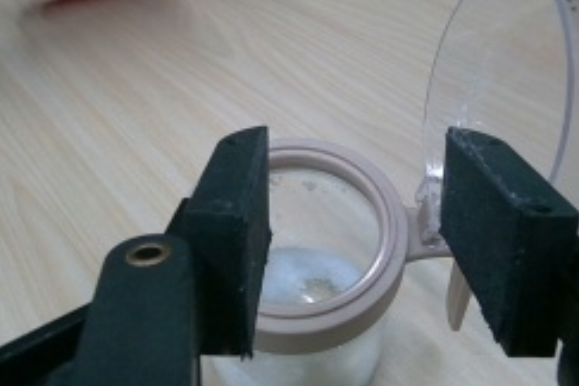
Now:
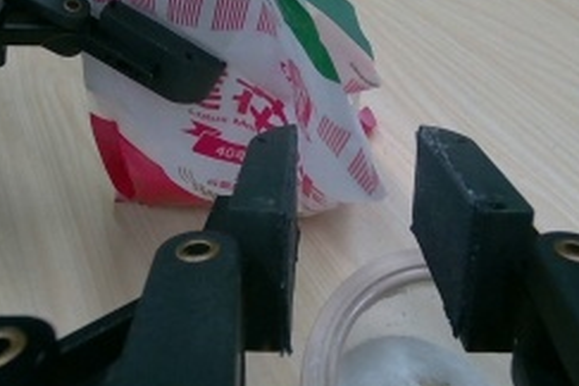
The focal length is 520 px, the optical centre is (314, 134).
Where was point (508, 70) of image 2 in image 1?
[371, 44]
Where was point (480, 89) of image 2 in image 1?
[347, 61]
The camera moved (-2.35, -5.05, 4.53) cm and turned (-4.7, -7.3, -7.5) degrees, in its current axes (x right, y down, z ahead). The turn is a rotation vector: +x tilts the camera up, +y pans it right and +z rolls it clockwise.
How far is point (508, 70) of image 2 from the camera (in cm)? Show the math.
Match in image 1: (371, 44)
Lens distortion: small
With the camera's turn undone = (371, 44) rotated by (4.7, 7.3, 7.5) degrees = (456, 10)
Parallax in y = 10 − 70 = -60 px
Pixels from centre = 10 − 134 = -124 px
Depth = (focal length × move down − pixels from centre × move ahead) / parallax = (520 × (-5.05) − (-124) × 4.53) / (-60) = (-2626 − (-561.72)) / (-60) = -2064.28 / (-60) = 34.4 cm
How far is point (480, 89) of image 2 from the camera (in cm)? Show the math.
Match in image 1: (347, 61)
Lens distortion: small
With the camera's turn undone = (347, 61) rotated by (4.7, 7.3, 7.5) degrees = (428, 25)
Parallax in y = 25 − 89 = -64 px
Pixels from centre = 25 − 134 = -109 px
Depth = (focal length × move down − pixels from centre × move ahead) / parallax = (520 × (-5.05) − (-109) × 4.53) / (-64) = (-2626 − (-493.77)) / (-64) = -2132.23 / (-64) = 33.3 cm
